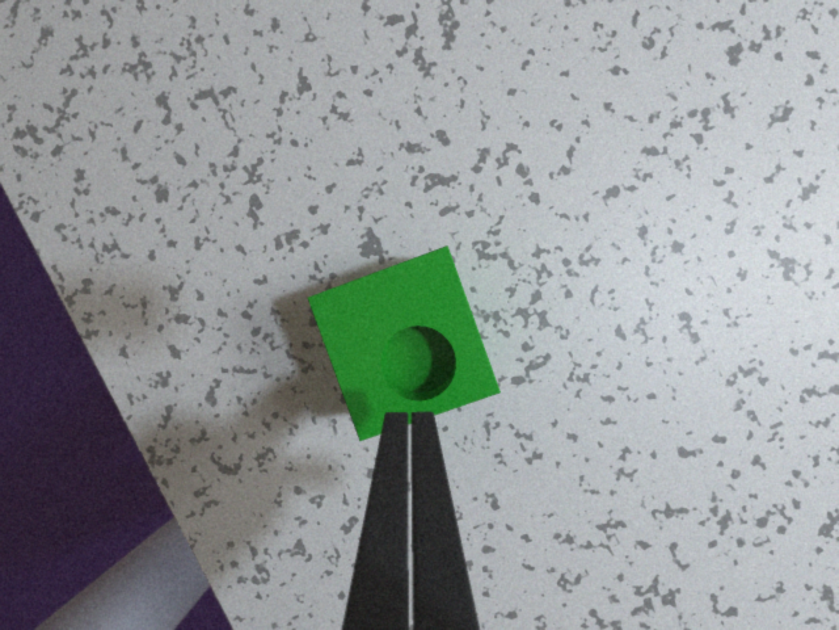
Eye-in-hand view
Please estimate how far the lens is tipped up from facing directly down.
Around 4 deg
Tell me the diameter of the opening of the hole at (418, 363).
Around 30 mm
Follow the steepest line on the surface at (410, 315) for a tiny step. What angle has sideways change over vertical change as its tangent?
Around 90 deg
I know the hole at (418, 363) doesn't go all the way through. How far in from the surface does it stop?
Around 16 mm
